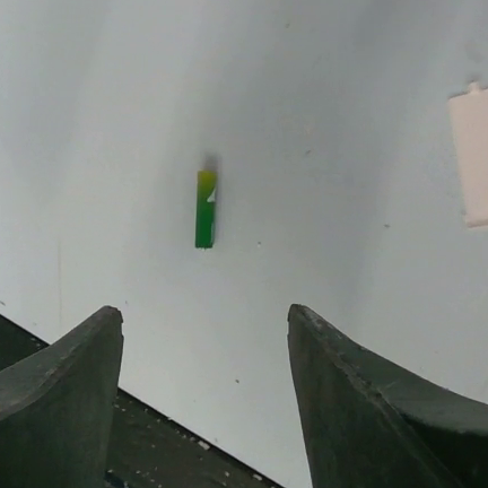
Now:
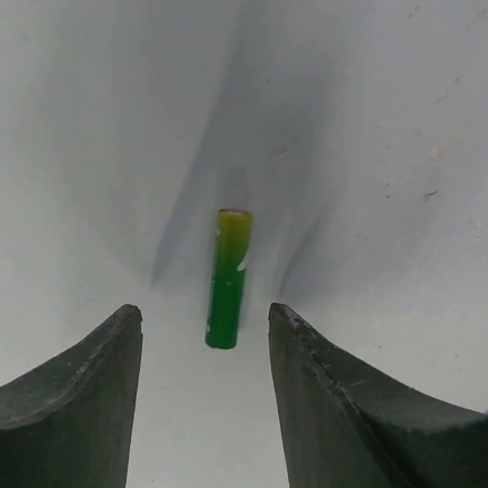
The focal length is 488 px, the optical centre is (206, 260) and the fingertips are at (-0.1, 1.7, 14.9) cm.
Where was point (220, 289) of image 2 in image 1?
[200, 214]
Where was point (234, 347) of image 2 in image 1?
[211, 249]
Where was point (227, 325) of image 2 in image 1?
[204, 233]
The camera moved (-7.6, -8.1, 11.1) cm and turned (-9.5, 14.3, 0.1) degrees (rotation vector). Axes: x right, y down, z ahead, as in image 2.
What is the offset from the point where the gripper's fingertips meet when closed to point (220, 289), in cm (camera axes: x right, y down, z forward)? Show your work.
In image 1: (200, 214)
Lens distortion: small
With the camera's turn undone = (200, 214) rotated by (9.5, -14.3, -0.1) degrees = (73, 127)
Shift in y = 127 - 289 = -162 px
Pixels from centre = 127 - 260 = -133 px
Depth = (focal length × move down - pixels from centre × move ahead) / shift = (488 × (-8.1) - (-133) × 11.1) / (-162) = (-3952.8 - (-1476.3)) / (-162) = -2476.5 / (-162) = 15.3 cm
Right of the camera = (x - centre x) × depth / focal length = (220 - 206) × 15.3 / 488 = 0.4 cm
Down from the camera = (y - centre y) × depth / focal length = (289 - 260) × 15.3 / 488 = 0.9 cm
From the fingertips = (right, down, depth) - fingertips = (0.4, 0.9, 15.3) - (-0.1, 1.7, 14.9) = (0.5, -0.8, 0.4) cm
Would closing now pinch that exact spot? maybe
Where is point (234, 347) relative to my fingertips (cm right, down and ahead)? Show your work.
In image 1: (211, 249)
Lens distortion: small
With the camera's turn undone = (211, 249) rotated by (9.5, -14.3, -0.1) degrees = (85, 165)
Shift in y = 165 - 347 = -182 px
Pixels from centre = 165 - 260 = -95 px
Depth = (focal length × move down - pixels from centre × move ahead) / shift = (488 × (-8.1) - (-95) × 11.1) / (-182) = (-3952.8 - (-1054.5)) / (-182) = -2898.3 / (-182) = 15.9 cm
Right of the camera = (x - centre x) × depth / focal length = (234 - 206) × 15.9 / 488 = 0.9 cm
Down from the camera = (y - centre y) × depth / focal length = (347 - 260) × 15.9 / 488 = 2.8 cm
From the fingertips = (right, down, depth) - fingertips = (0.9, 2.8, 15.9) - (-0.1, 1.7, 14.9) = (1.0, 1.1, 1.0) cm
Would closing now pinch that exact spot? maybe
